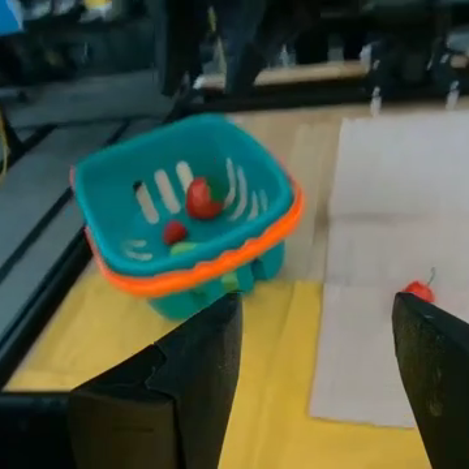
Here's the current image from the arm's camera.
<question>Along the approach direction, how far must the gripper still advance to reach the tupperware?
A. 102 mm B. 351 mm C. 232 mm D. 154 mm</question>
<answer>B</answer>
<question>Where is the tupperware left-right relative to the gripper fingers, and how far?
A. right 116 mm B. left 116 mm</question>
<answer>B</answer>
